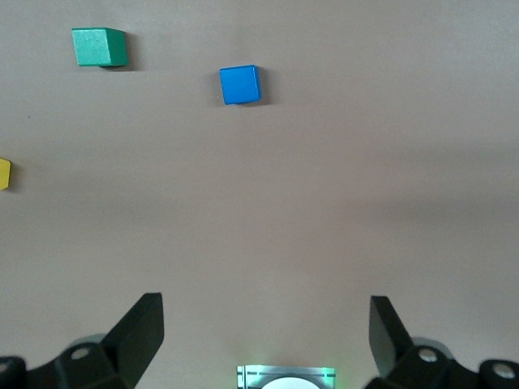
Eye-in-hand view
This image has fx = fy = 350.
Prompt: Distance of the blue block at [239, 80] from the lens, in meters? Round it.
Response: around 0.49 meters

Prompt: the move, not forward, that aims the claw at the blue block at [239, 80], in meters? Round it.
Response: left by 0.06 meters; up by 0.15 meters

